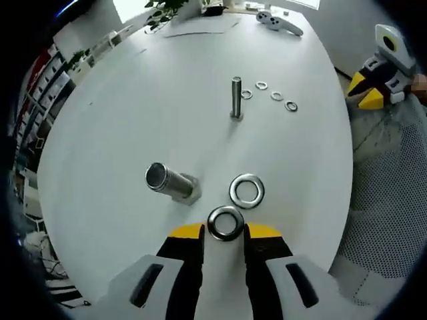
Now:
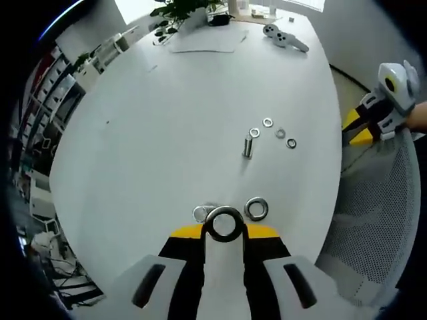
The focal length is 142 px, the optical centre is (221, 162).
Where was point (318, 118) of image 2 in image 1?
[318, 88]
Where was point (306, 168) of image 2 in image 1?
[312, 135]
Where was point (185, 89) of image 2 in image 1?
[171, 63]
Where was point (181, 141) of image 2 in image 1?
[159, 108]
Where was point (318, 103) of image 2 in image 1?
[317, 75]
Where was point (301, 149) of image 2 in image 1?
[303, 112]
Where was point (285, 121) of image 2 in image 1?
[282, 86]
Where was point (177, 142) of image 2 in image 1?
[155, 109]
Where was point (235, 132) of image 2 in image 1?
[222, 95]
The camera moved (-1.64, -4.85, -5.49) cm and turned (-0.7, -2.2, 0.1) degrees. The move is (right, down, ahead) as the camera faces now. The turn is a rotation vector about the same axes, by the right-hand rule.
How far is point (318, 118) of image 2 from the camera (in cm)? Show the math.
In image 1: (318, 88)
Lens distortion: too large to triangulate
Depth ~ 23.5 cm
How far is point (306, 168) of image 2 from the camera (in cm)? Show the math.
In image 1: (312, 135)
Lens distortion: too large to triangulate
Depth ~ 20.9 cm
